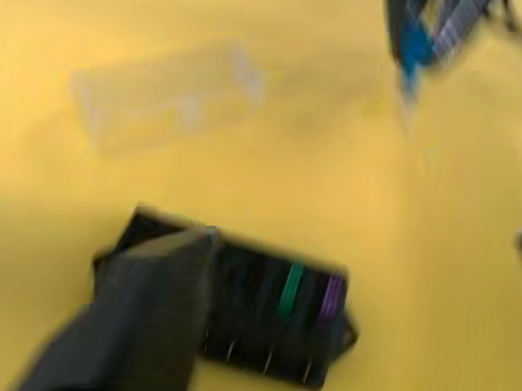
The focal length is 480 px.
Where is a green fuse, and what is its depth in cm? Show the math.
Location: (290, 289)
Edges: (282, 315), (299, 262)
Apparent size = √((299 − 282)² + (315 − 262)²) = 56 px
True size ≈ 2.3 cm
Depth = focal length × true size / apparent size = 480 × 2.3 / 56 = 19.7 cm
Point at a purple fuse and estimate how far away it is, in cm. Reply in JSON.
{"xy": [332, 296], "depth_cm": 19.0}
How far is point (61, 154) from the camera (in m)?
0.232
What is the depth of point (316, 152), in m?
0.269
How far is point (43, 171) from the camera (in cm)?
22.5
